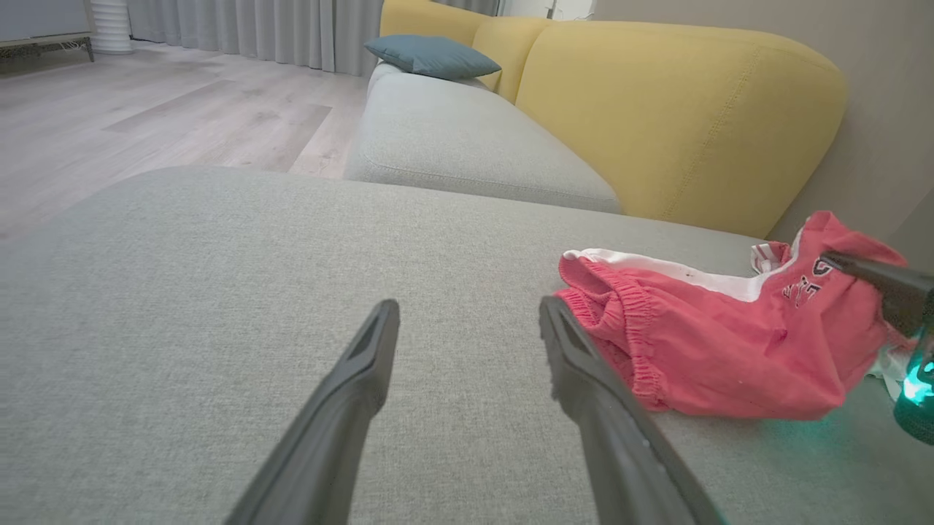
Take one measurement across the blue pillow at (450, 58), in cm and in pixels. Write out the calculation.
True size ≈ 65.3 cm
Edge pixels: (366, 43), (500, 68)
Size in pixels = √((500 - 366)² + (68 - 43)²) = 136 px
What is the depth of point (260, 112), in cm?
181.1
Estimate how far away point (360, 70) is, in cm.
330.0
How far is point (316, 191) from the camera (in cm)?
39.6
